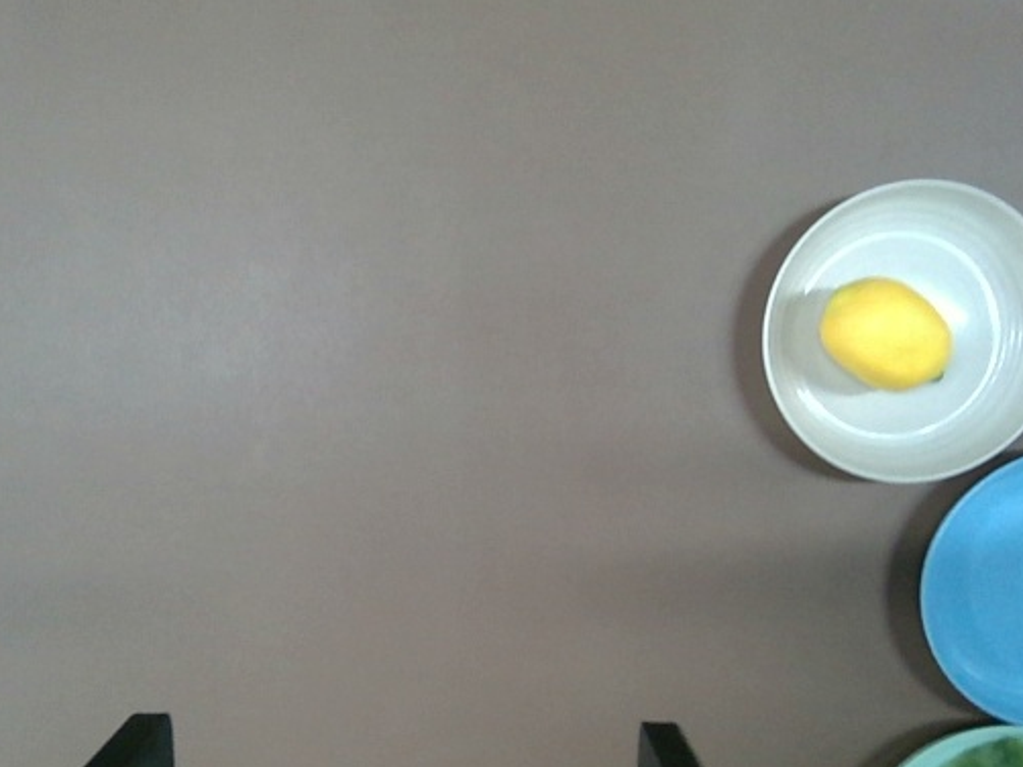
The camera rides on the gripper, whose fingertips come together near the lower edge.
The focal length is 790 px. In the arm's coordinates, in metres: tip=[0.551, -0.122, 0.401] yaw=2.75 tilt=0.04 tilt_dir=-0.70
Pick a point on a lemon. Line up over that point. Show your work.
Lemon: at (883, 331)
Spot straight below the gripper: (466, 506)
Error right in the picture ≈ 0.260 m
Error up in the picture ≈ 0.112 m
Picture right, in the arm's axes = (cos(yaw), sin(yaw)) = (cos(2.75), sin(2.75)) = (-0.924, 0.382)
Picture up, in the arm's axes = (-sin(yaw), cos(yaw)) = (-0.382, -0.924)
Move = error right × picture right + error up × picture up = 0.260 × (-0.924, 0.382) + 0.112 × (-0.382, -0.924) = (-0.283, -0.004) m
Target = tip + move = (0.551, -0.122) + (-0.283, -0.004) = (0.268, -0.126) m
Length of the move = √((-0.283)² + (-0.004)²) = 0.283 m
Already lined up (within 0.02 m)? 0.283 ≥ 0.02, so no
